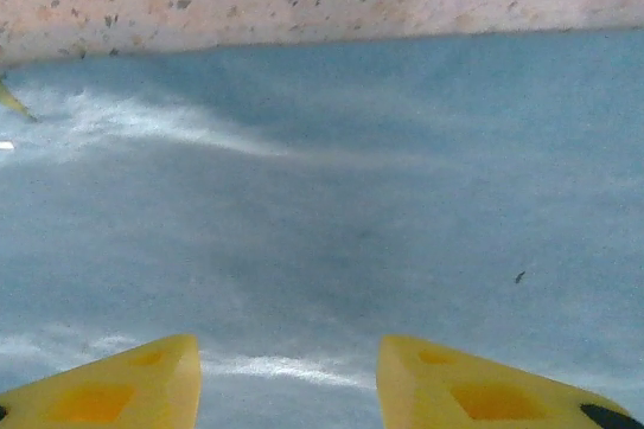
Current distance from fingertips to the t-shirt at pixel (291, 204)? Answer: about 5.1 centimeters
